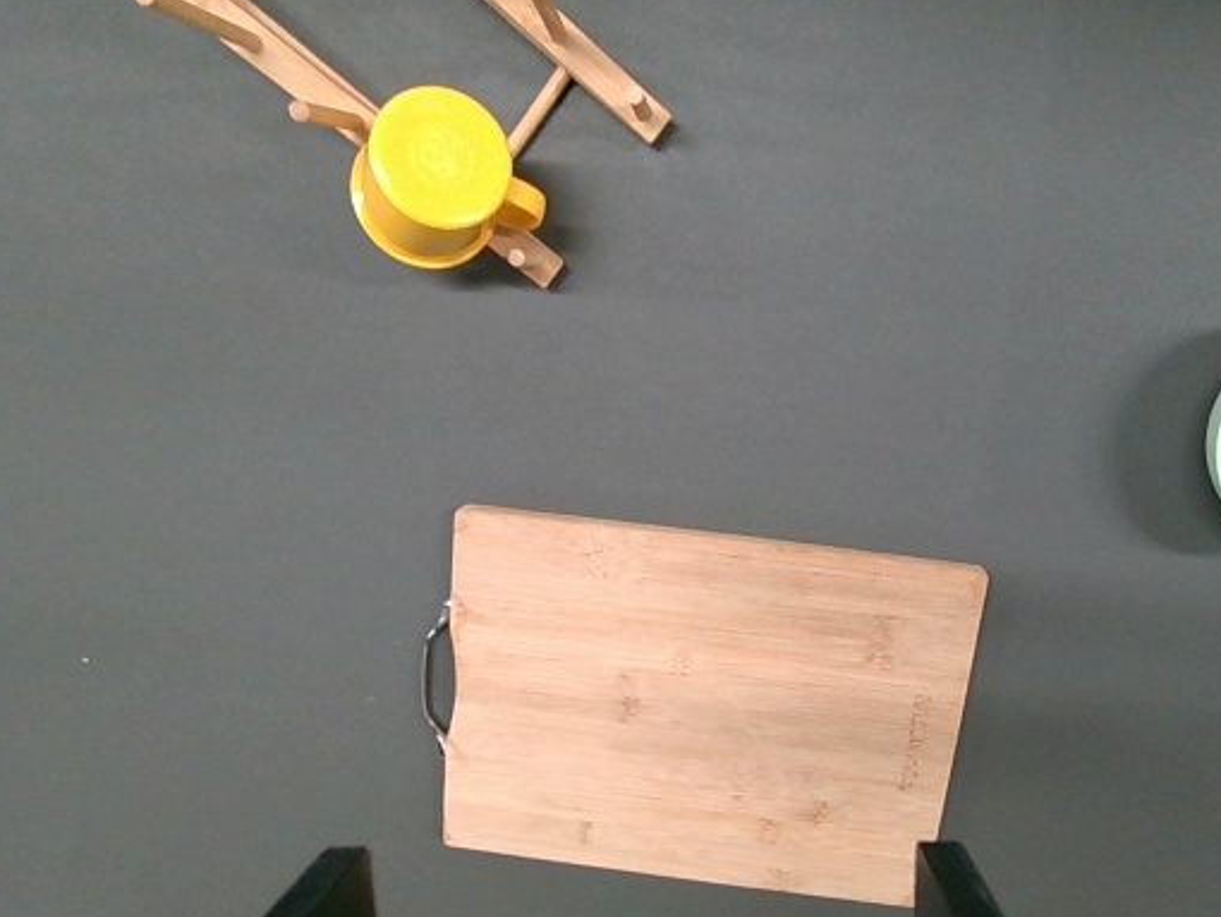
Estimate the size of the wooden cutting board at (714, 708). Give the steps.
Actual span ≈ 32.7 cm
Opposite edges: (455, 676), (957, 738)
Apparent span = √((957 - 455)² + (738 - 676)²) = 506 px
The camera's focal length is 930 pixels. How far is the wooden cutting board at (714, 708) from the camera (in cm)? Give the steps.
Distance from the camera = focal length × actual span / apparent span = 930 × 32.7 / 506 = 60.1 cm
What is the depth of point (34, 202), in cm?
56.0
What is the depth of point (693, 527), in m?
0.584
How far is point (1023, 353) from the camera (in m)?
0.546
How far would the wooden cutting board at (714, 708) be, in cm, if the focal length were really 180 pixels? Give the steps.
Distance from the camera = focal length × actual span / apparent span = 180 × 32.7 / 506 = 11.6 cm
